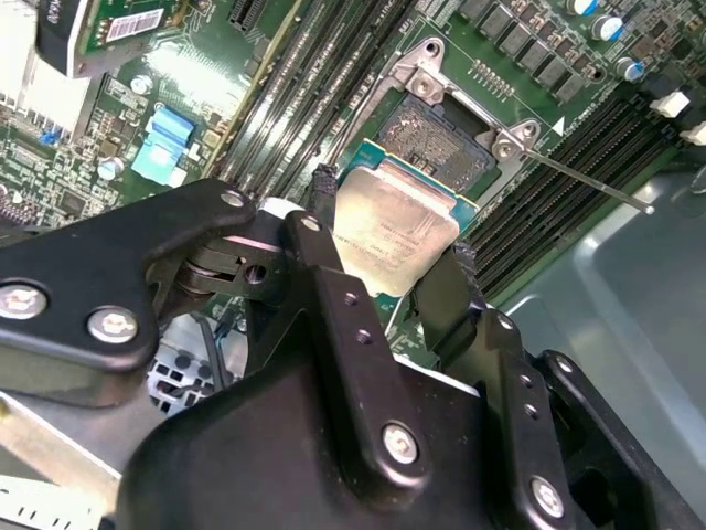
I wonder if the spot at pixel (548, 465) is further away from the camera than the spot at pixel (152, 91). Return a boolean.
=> False
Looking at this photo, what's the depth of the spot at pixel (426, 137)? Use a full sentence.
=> The spot at pixel (426, 137) has a depth from the camera of 19.3 centimetres.
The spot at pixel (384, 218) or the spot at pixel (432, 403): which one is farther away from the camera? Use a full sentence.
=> Given the spot at pixel (384, 218) and the spot at pixel (432, 403), the farther one from the lens is the spot at pixel (384, 218).
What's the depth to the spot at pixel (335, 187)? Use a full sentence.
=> The spot at pixel (335, 187) has a depth from the camera of 13.7 centimetres.
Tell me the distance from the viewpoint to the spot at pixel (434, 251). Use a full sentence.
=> Measured from the camera, the spot at pixel (434, 251) is 15.0 centimetres away.
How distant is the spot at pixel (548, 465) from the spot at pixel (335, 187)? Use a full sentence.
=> From the spot at pixel (335, 187) to the spot at pixel (548, 465) it is 9.4 centimetres.
